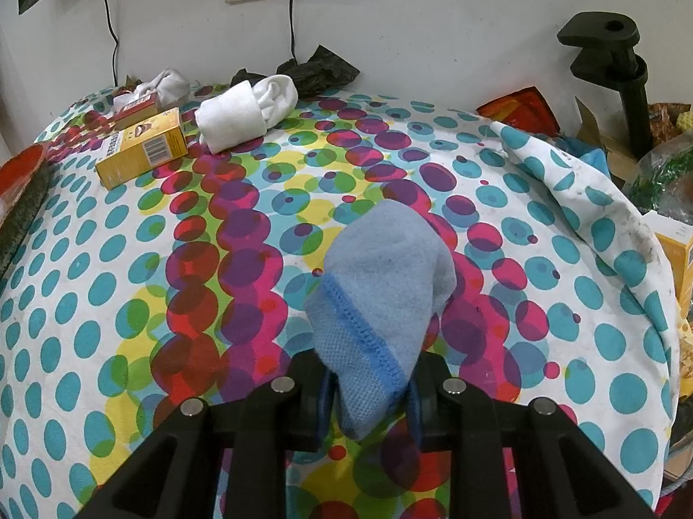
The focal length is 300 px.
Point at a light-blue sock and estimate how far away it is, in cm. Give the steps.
Position in the image: (380, 297)
Endpoints: (314, 289), (422, 343)
Size in pixels = sqrt((422 - 314)^2 + (343 - 289)^2) = 121 px
Physical size ≈ 3.8 cm
Depth = focal length * physical size / size in pixels = 300 * 3.8 / 121 = 9.4 cm
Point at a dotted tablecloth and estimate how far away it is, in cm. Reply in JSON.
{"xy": [126, 253], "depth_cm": 15.1}
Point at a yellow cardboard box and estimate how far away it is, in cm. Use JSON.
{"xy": [143, 147], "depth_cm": 19.0}
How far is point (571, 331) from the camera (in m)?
0.13
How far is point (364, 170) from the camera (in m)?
0.21
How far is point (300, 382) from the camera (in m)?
0.08
